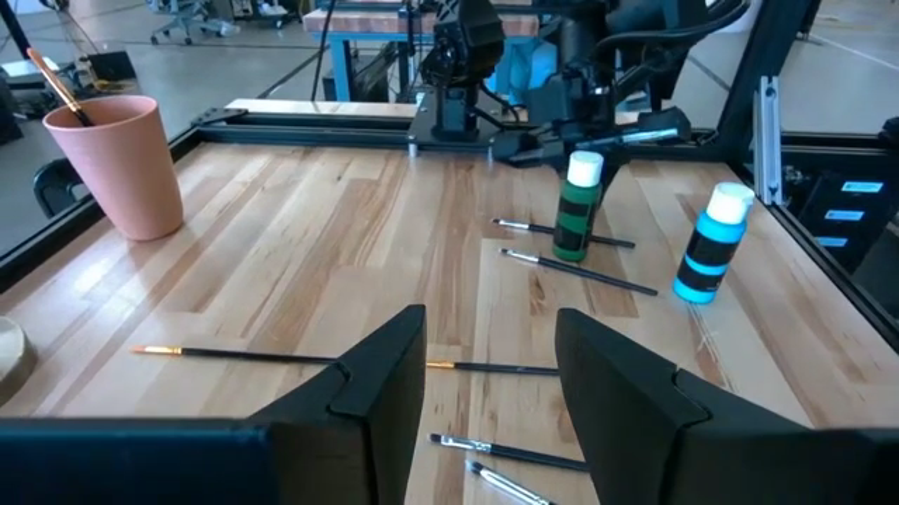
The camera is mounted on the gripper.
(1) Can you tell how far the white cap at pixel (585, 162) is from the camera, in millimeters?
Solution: Roughly 374 mm.
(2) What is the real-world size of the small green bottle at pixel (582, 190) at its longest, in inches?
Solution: About 3.9 in, I think.
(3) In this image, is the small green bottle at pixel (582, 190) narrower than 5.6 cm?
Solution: yep
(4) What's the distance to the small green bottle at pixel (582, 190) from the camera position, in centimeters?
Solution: Somewhere near 38.3 cm.
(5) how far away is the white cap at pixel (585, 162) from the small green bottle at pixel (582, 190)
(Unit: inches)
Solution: Around 0.9 in.
